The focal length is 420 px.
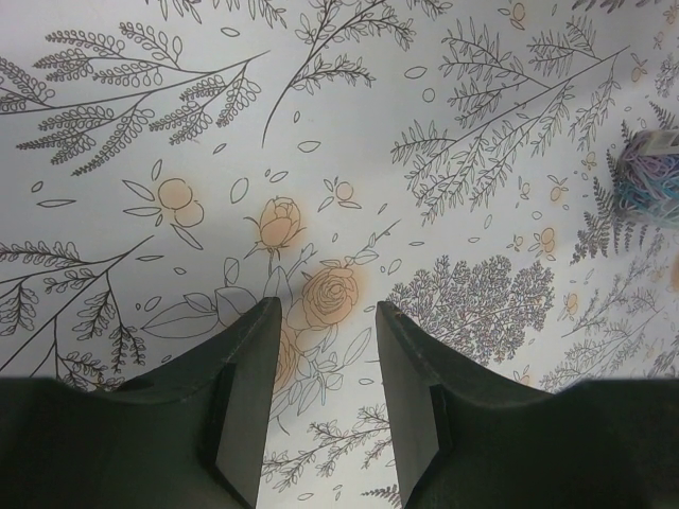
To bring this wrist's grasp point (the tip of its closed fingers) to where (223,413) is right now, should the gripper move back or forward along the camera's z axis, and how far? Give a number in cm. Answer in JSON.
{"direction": "back", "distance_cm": 7.7}

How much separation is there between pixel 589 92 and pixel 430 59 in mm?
113

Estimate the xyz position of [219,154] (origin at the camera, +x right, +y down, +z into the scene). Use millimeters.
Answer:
(-38, -35, 139)

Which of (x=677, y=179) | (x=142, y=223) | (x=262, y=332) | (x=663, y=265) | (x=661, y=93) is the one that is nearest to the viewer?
(x=262, y=332)

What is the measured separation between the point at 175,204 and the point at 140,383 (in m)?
0.076

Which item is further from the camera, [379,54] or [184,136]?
[379,54]

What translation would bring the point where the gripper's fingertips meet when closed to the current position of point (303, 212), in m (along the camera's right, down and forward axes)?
(-0.009, -0.035, 0.010)

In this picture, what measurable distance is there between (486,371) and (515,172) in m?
0.157

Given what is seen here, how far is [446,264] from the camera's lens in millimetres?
204

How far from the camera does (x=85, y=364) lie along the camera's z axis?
13.6cm

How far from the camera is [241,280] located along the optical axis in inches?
6.08

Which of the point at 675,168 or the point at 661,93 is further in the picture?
the point at 661,93

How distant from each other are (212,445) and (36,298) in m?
0.092

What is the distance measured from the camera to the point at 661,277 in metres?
0.323

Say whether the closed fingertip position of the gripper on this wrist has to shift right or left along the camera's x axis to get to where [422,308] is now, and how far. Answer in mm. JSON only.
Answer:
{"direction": "right", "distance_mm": 46}

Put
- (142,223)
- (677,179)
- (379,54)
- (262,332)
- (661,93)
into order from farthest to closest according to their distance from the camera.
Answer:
1. (661,93)
2. (677,179)
3. (379,54)
4. (142,223)
5. (262,332)

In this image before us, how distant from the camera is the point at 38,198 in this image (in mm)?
118

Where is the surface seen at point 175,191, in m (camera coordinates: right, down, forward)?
(-0.051, -0.022, 0.135)

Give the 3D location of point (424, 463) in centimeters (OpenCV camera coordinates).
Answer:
(1.6, 3.6, 7.2)

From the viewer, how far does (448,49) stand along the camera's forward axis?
172 mm

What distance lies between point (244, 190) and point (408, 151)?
0.240 feet

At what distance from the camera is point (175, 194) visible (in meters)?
0.136

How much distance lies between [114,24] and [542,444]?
5.51 inches

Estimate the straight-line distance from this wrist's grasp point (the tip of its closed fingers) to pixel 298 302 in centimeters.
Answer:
2.3

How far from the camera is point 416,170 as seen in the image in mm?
180

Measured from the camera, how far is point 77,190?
12.2 cm

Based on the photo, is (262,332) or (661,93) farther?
(661,93)
